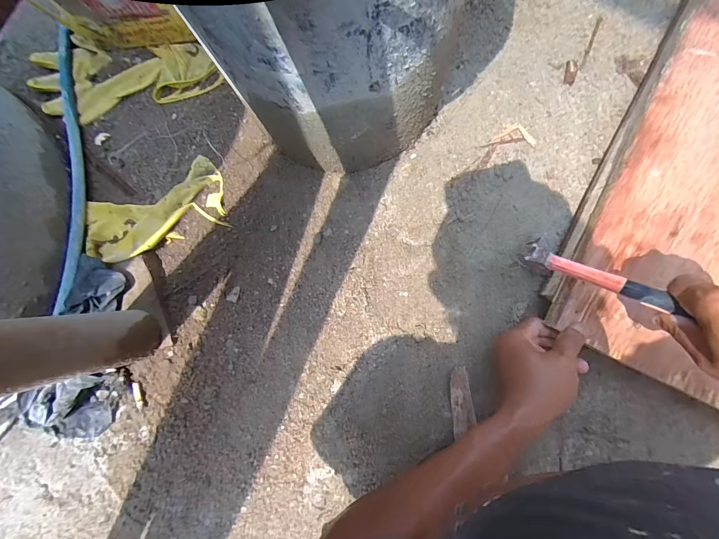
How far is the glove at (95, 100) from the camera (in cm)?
51.7
